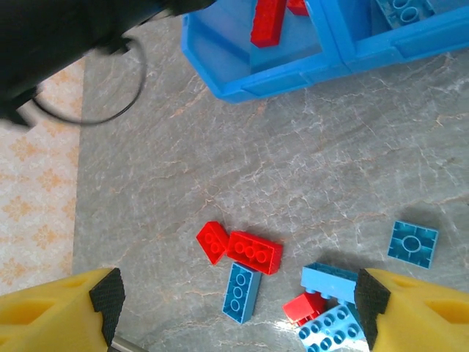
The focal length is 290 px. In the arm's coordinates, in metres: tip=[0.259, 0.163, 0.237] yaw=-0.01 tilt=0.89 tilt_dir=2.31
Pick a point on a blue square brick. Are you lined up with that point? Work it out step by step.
Blue square brick: pixel (412, 243)
Where the gripper would land if lowered vertically: (388, 240)
Error right in the image ≈ 0.018 m
Error up in the image ≈ -0.002 m
Image right, in the arm's axes = (cos(yaw), sin(yaw)) = (cos(-0.01), sin(-0.01)) = (1.000, -0.010)
Image up, in the arm's axes = (-sin(yaw), cos(yaw)) = (0.010, 1.000)
Move = error right × image right + error up × image up = 0.018 × (1.000, -0.010) + (-0.002) × (0.010, 1.000) = (0.018, -0.002) m
Target = tip + move = (0.259, 0.163) + (0.018, -0.002) = (0.277, 0.161) m
Distance to move = √(0.018² + (-0.002)²) = 0.018 m
Lined up (within 0.02 m)? 0.018 < 0.02, so yes
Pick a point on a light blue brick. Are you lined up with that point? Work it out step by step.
Light blue brick: pixel (335, 282)
Where the gripper would land if lowered vertically: (388, 240)
Error right in the image ≈ -0.045 m
Error up in the image ≈ -0.039 m
Image right, in the arm's axes = (cos(yaw), sin(yaw)) = (cos(-0.01), sin(-0.01)) = (1.000, -0.010)
Image up, in the arm's axes = (-sin(yaw), cos(yaw)) = (0.010, 1.000)
Move = error right × image right + error up × image up = -0.045 × (1.000, -0.010) + (-0.039) × (0.010, 1.000) = (-0.045, -0.039) m
Target = tip + move = (0.259, 0.163) + (-0.045, -0.039) = (0.214, 0.124) m
Distance to move = √((-0.045)² + (-0.039)²) = 0.060 m
Lined up (within 0.02 m)? 0.060 ≥ 0.02, so no
